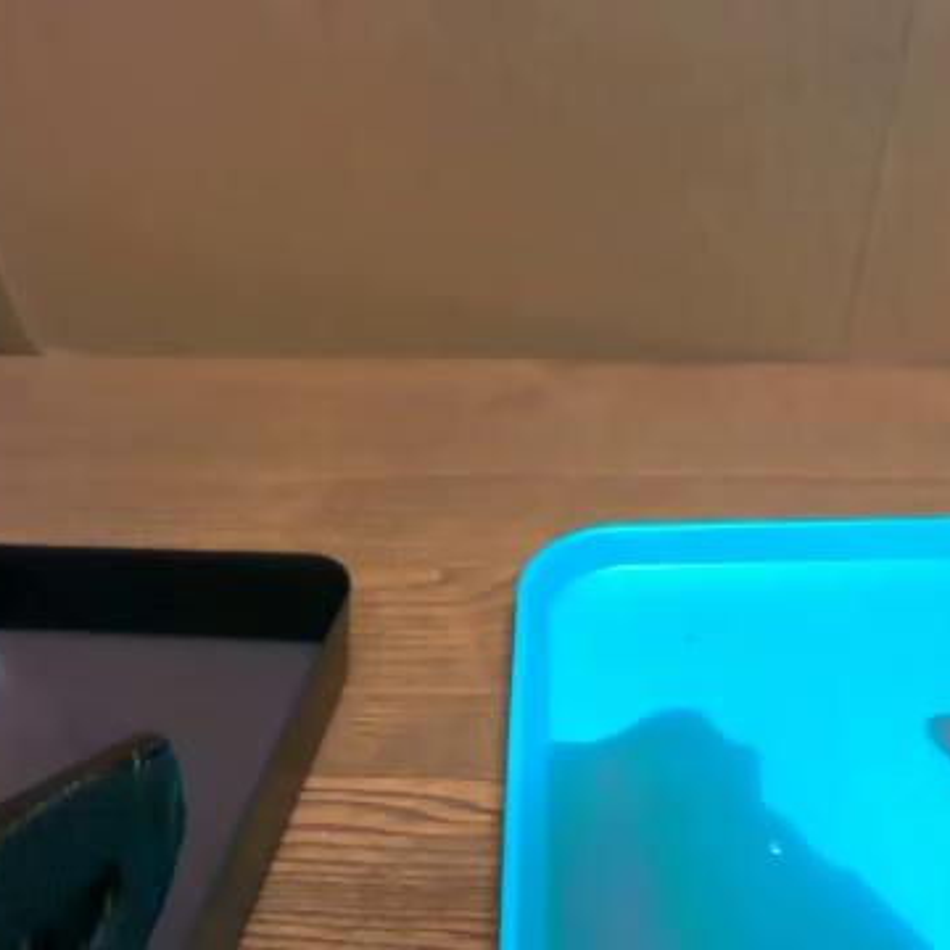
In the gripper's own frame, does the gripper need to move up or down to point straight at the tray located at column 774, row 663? It's down.
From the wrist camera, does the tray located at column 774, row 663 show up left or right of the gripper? My answer: right.
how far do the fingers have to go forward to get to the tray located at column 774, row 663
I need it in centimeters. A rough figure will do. About 21 cm, forward only.
